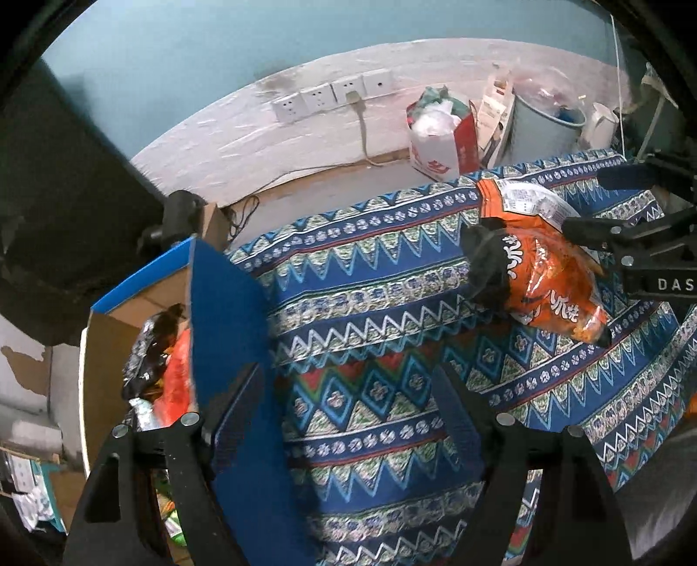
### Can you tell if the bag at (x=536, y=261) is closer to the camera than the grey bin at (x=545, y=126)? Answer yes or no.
yes

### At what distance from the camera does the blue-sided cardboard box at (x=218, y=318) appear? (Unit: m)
About 0.185 m.

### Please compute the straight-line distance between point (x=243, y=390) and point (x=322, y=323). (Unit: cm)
The distance is about 15.4 cm.

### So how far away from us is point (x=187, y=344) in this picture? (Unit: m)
Maybe 0.203 m.

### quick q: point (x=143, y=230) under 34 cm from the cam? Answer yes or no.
no

